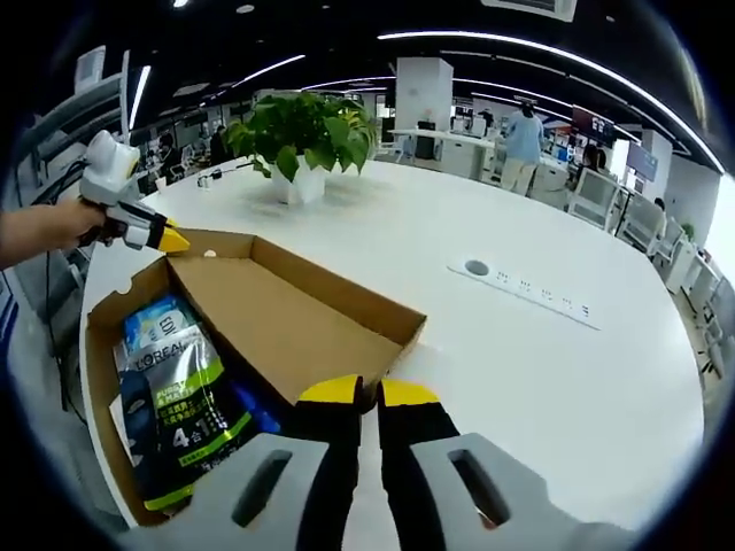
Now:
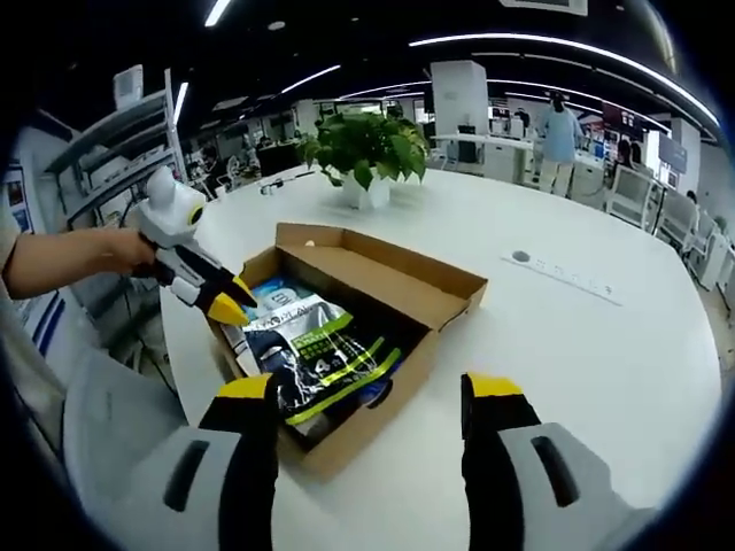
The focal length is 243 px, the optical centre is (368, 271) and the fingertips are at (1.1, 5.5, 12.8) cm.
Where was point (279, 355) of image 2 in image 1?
[143, 411]
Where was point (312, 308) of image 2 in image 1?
[186, 347]
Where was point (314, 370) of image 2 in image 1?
[171, 442]
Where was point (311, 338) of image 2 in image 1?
[175, 393]
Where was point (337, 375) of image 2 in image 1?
[195, 456]
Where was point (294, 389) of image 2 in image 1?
[152, 464]
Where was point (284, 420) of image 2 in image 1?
[143, 503]
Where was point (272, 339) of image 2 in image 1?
[139, 387]
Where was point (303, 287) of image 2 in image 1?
[191, 312]
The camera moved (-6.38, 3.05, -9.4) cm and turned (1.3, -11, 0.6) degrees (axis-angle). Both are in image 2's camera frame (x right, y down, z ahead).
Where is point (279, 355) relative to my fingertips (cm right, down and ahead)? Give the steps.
Same point in image 1: (143, 411)
Lens distortion: too large to triangulate
Depth by eye ≈ 22.2 cm
Right of the camera ≈ -9.0 cm
Down from the camera ≈ 8.4 cm
Offset = (right, down, depth) − fingertips = (-9.0, 8.4, 22.2) − (1.1, 5.5, 12.8) = (-10.1, 2.9, 9.4) cm
Between the fingers? no
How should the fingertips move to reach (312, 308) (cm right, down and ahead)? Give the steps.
Same point in image 1: (186, 347)
Lens distortion: too large to triangulate
Depth by eye ≈ 29.3 cm
Right of the camera ≈ -6.9 cm
Down from the camera ≈ 4.6 cm
Offset = (right, down, depth) − fingertips = (-6.9, 4.6, 29.3) − (1.1, 5.5, 12.8) = (-8.0, -0.9, 16.5) cm
Between the fingers? no
